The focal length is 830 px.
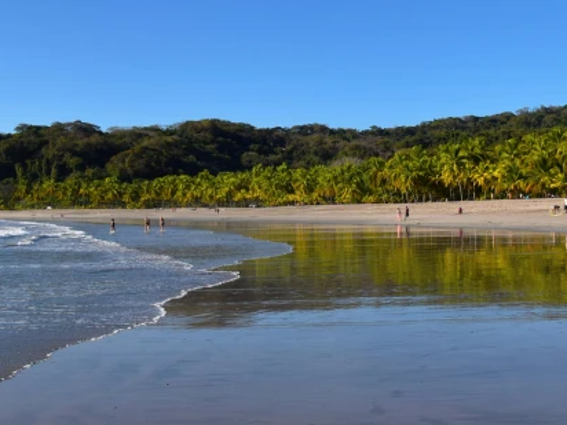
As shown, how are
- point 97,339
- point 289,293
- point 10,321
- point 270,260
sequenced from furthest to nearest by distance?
point 270,260, point 289,293, point 10,321, point 97,339

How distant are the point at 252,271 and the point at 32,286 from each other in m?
6.30

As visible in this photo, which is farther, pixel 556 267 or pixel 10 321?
pixel 556 267

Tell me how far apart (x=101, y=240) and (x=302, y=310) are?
3604 cm

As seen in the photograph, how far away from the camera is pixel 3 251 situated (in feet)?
126

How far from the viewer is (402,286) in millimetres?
18335

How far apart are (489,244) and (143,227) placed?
46570 millimetres

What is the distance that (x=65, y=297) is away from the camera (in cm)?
1789

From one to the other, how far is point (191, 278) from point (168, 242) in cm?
2331

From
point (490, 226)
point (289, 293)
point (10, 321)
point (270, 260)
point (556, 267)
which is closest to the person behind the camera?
point (10, 321)

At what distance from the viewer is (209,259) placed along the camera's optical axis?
101 ft

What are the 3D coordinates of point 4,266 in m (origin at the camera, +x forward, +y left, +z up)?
(28.09, 9.24, -1.79)

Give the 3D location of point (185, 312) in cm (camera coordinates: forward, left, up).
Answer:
(1497, 176, -180)

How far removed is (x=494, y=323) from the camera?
1251cm

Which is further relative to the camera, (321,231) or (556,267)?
(321,231)

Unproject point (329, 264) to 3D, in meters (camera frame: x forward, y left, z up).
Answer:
(25.77, -1.45, -1.64)

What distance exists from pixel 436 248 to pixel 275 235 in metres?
20.0

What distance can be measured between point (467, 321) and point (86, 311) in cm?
705

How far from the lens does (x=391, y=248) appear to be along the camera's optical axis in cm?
3358

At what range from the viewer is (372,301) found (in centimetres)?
1574

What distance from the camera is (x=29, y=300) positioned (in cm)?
1746

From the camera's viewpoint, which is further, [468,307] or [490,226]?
[490,226]

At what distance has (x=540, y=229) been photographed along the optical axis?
47533mm
